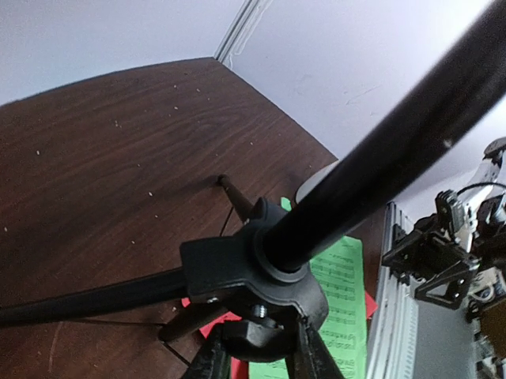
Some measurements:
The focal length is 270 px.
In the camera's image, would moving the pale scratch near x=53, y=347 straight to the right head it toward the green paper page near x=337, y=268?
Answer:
yes
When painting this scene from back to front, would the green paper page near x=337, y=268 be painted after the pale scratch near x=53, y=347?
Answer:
no
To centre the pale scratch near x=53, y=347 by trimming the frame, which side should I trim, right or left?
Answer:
right
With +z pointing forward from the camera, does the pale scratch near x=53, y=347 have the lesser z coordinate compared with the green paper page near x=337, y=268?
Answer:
yes
